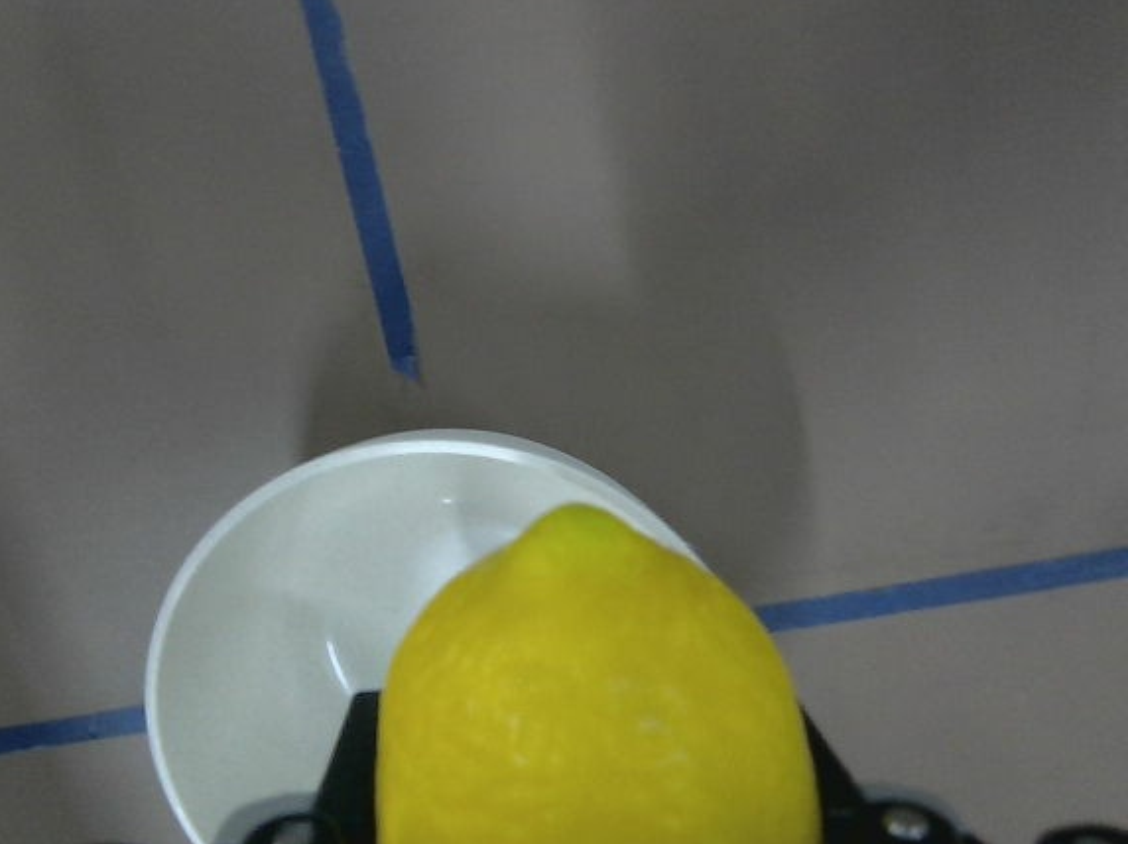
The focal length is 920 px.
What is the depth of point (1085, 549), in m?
0.273
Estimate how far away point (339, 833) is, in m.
0.113
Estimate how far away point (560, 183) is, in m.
0.258
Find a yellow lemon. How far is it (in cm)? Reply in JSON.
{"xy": [591, 711], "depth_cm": 11.7}
